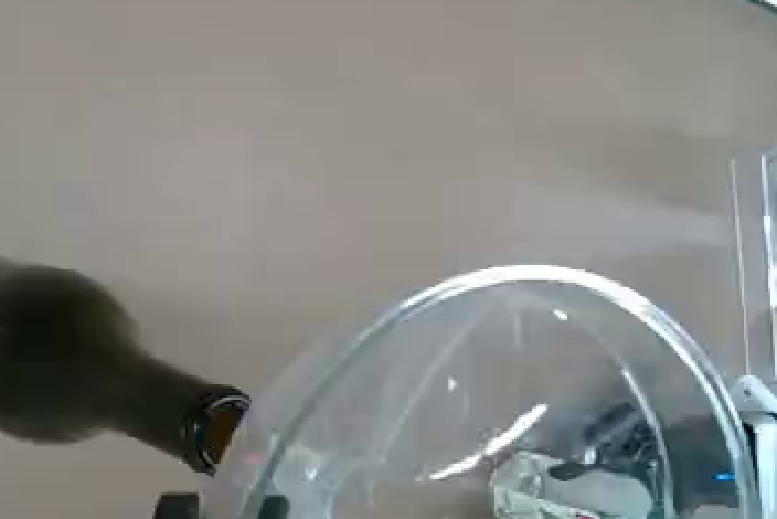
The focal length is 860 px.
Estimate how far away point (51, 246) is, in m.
0.540
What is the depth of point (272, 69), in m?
0.623
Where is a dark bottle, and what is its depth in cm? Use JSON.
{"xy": [34, 345], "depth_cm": 37.3}
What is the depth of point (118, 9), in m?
0.556
